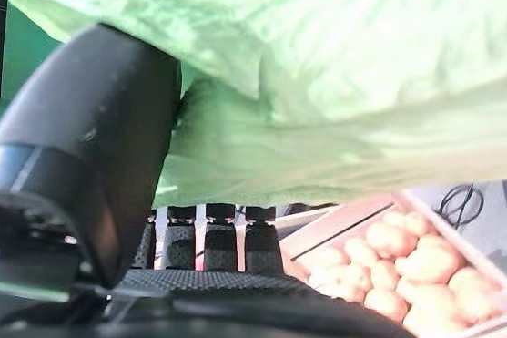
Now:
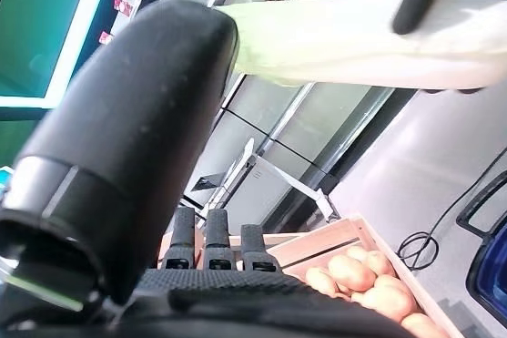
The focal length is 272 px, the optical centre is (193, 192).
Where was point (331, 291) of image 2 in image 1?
[372, 259]
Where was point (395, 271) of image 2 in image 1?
[437, 230]
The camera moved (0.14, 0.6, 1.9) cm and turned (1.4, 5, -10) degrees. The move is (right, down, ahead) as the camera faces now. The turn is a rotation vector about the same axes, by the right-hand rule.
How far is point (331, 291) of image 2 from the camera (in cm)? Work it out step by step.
Match in image 1: (372, 259)
Lens distortion: small
Without the rotation = (372, 259) rotated by (-1.4, -5, 10) degrees = (327, 289)
Shift in x = 327 − 331 = -4 px, too small to triangulate
Depth by eye ≈ 58.1 cm
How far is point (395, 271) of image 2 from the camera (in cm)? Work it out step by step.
Match in image 1: (437, 230)
Lens distortion: small
Without the rotation = (437, 230) rotated by (-1.4, -5, 10) degrees = (388, 271)
Shift in x = 388 − 395 = -7 px, too small to triangulate
Depth by eye ≈ 54.5 cm
